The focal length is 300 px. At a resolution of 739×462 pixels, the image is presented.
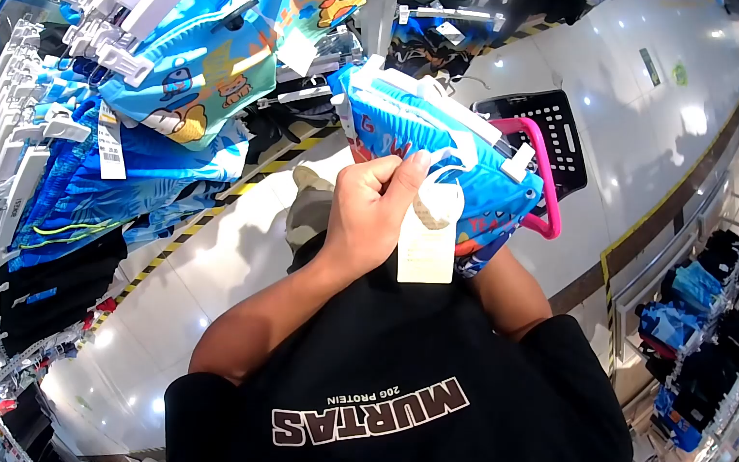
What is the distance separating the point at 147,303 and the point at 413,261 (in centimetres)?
241.0

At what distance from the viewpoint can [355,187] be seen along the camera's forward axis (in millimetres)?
230

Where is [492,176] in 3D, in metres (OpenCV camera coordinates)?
(0.119, -0.055, 0.268)

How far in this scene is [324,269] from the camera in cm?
24.4

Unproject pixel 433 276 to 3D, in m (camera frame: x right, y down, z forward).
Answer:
(0.057, 0.040, 0.258)

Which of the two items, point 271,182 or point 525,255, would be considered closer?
point 271,182

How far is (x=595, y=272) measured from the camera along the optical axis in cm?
171.6

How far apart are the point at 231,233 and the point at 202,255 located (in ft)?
0.92

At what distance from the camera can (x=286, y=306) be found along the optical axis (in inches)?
10.27

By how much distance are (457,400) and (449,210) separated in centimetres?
15.0

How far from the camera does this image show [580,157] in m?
0.93

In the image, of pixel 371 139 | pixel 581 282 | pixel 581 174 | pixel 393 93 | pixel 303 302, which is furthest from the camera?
pixel 581 282

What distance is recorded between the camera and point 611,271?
181.4 centimetres

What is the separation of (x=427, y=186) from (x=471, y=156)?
6.5 centimetres

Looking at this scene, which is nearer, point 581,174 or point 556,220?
point 556,220

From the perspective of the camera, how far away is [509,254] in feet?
1.15

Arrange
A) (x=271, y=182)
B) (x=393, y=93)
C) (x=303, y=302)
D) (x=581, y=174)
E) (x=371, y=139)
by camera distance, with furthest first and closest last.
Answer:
(x=271, y=182), (x=581, y=174), (x=371, y=139), (x=393, y=93), (x=303, y=302)

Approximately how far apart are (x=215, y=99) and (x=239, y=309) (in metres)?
0.25

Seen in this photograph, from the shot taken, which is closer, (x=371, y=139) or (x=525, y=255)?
(x=371, y=139)

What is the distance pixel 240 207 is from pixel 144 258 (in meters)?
0.94

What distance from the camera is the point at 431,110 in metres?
0.28

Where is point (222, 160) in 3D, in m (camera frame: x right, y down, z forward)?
(-0.267, -0.135, 0.489)

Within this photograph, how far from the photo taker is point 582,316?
1.84 meters
